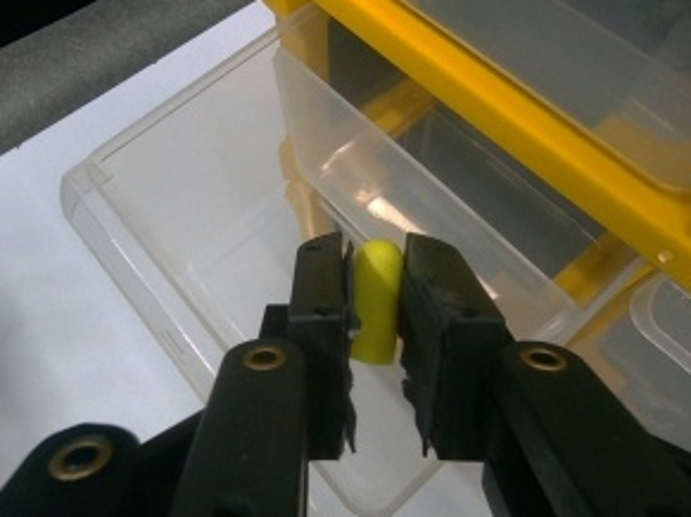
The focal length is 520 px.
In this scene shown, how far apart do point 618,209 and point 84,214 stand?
13.2 cm

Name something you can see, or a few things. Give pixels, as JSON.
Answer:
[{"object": "pulled-out clear drawer", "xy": [176, 216]}]

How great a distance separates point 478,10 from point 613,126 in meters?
0.040

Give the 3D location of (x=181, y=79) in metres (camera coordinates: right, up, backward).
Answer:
(-0.131, 0.144, -0.405)

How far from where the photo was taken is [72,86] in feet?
3.483

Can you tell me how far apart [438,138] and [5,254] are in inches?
11.68

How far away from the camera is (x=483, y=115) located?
0.128 m

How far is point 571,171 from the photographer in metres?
0.119

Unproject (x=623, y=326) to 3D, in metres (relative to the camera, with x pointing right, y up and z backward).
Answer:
(0.079, -0.019, -0.151)

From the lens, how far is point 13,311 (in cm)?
32.5

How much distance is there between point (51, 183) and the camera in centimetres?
36.5

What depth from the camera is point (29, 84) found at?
1.065 meters

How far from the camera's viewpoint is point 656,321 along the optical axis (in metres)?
0.127

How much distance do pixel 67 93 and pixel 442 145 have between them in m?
1.062

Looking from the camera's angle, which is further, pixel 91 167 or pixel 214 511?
pixel 91 167

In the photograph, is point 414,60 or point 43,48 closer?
point 414,60

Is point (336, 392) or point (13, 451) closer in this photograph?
point (336, 392)

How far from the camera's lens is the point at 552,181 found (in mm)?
125
